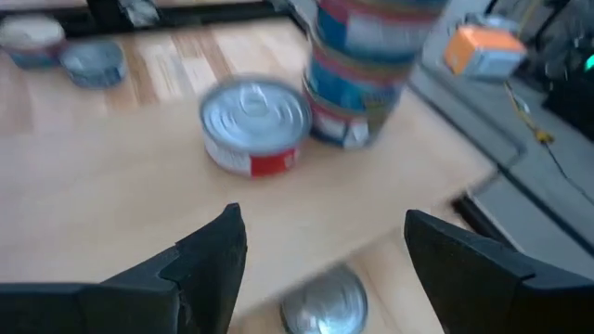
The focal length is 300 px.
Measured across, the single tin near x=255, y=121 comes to 8 centimetres.
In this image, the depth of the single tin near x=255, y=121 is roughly 23 centimetres.
